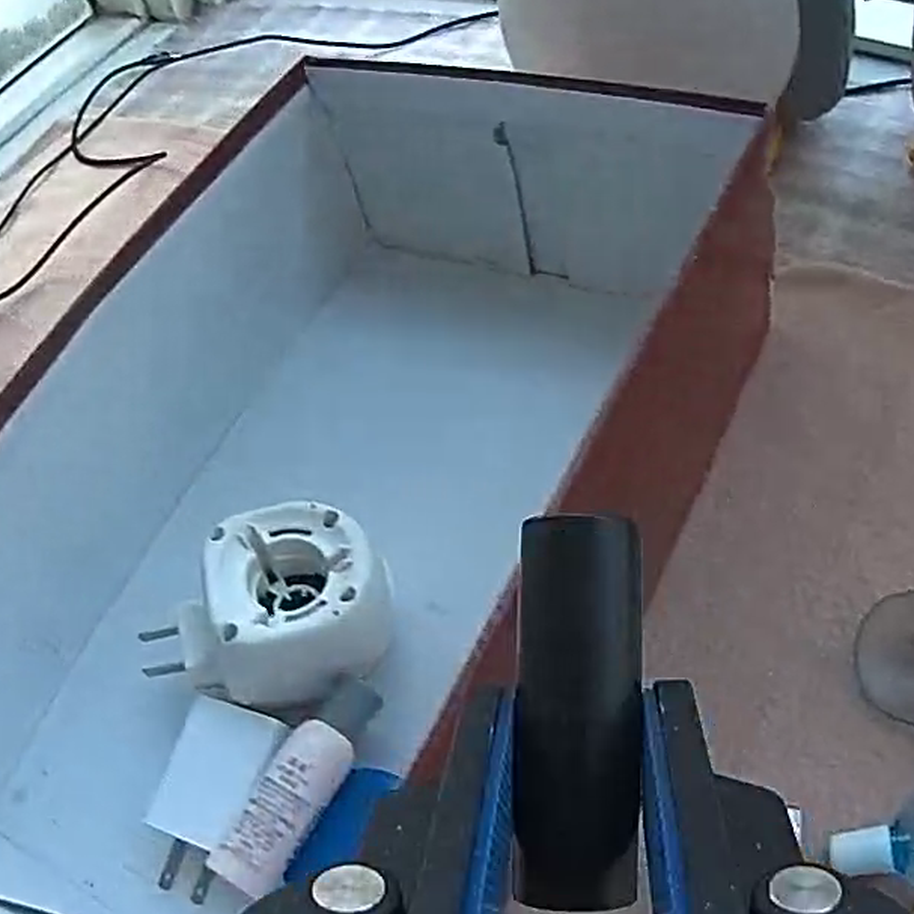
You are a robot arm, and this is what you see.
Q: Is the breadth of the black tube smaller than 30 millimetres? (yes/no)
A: Yes.
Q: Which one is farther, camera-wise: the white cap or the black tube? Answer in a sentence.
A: The white cap is farther.
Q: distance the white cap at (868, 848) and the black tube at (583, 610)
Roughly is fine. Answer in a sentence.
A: My estimate is 165 millimetres.
